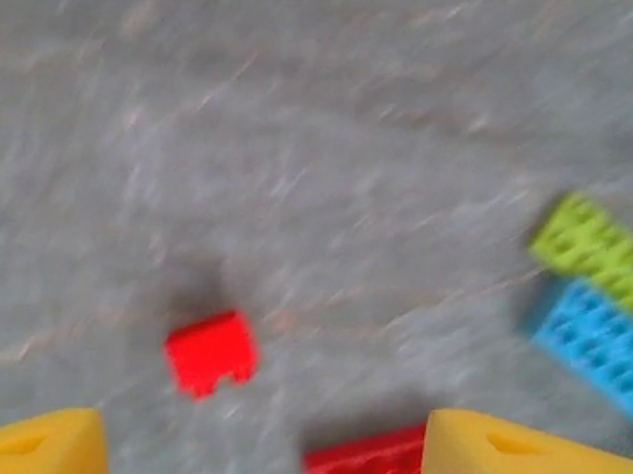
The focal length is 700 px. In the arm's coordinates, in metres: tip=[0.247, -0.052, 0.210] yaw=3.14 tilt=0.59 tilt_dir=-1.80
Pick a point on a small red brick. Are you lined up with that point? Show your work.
Small red brick: pixel (211, 351)
Where the gripper would land: (203, 332)
Error right in the image ≈ 0.003 m
Error up in the image ≈ -0.007 m
Image right, in the arm's axes = (cos(yaw), sin(yaw)) = (cos(3.14), sin(3.14)) = (-1.000, 0.002)
Image up, in the arm's axes = (-sin(yaw), cos(yaw)) = (-0.002, -1.000)
Move = error right × image right + error up × image up = 0.003 × (-1.000, 0.002) + (-0.007) × (-0.002, -1.000) = (-0.003, 0.007) m
New position = tip + move = (0.247, -0.052) + (-0.003, 0.007) = (0.244, -0.045) m
Distance to move = √((-0.003)² + 0.007²) = 0.008 m
Lined up (within 0.02 m)? 0.008 < 0.02, so yes
